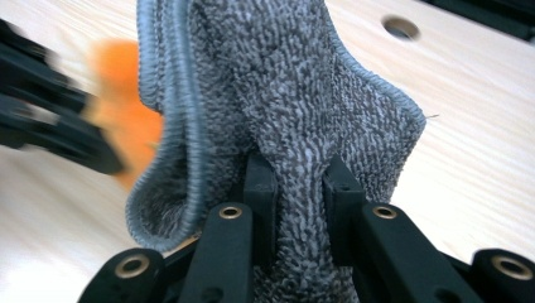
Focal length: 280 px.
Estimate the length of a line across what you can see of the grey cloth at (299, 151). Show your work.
True size ~ 8.9 cm
Endpoints: (163, 145), (407, 157)
Size in the image = sqrt((407 - 163)**2 + (157 - 145)**2) = 244 px
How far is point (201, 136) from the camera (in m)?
0.09
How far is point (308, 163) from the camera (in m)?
0.08
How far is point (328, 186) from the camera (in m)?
0.08
